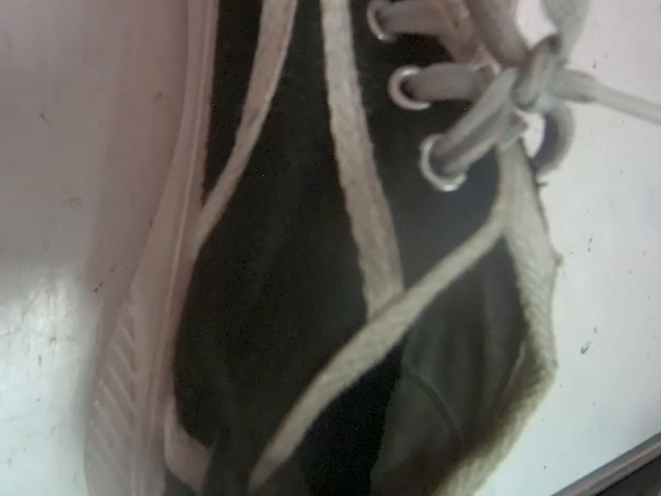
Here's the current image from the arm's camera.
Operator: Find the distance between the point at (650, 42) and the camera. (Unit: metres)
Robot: Looks like 0.259 metres.
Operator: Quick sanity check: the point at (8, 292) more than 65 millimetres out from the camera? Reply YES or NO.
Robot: YES
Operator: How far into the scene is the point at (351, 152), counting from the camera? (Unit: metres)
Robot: Roughly 0.090 metres from the viewpoint.
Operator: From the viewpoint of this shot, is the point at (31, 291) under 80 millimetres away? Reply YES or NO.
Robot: NO
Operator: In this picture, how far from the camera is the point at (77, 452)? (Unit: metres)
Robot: I'd say 0.145 metres.
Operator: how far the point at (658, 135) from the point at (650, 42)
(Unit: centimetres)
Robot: roughly 4.6 centimetres
